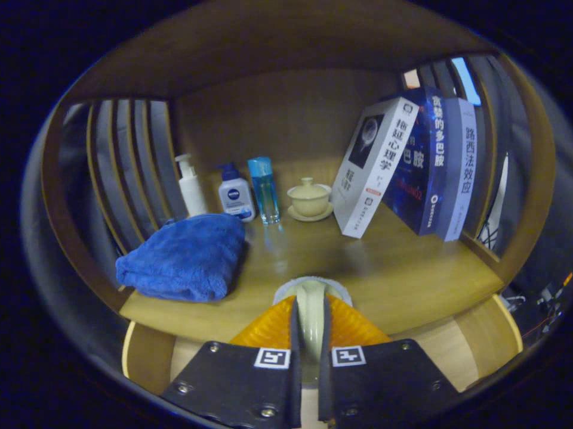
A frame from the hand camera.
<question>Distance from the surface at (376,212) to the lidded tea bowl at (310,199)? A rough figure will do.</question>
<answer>Best guess: 14 centimeters.</answer>
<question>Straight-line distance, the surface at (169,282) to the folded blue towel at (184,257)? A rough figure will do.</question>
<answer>About 4 centimeters apart.</answer>
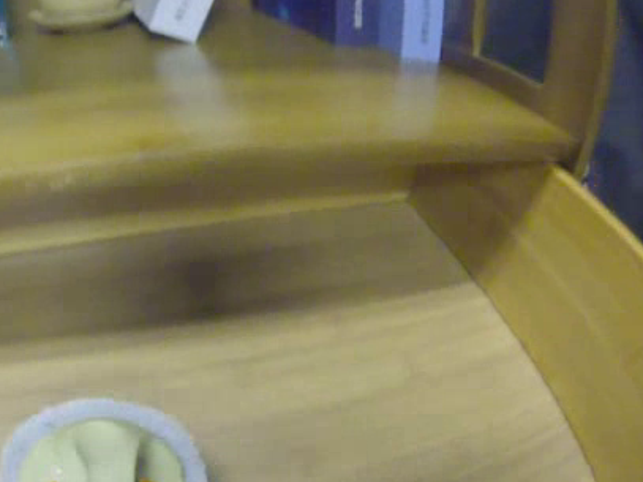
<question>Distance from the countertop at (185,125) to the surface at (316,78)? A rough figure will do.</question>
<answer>Best guess: 11 centimeters.</answer>
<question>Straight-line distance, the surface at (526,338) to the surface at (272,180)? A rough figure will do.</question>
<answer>About 19 centimeters apart.</answer>
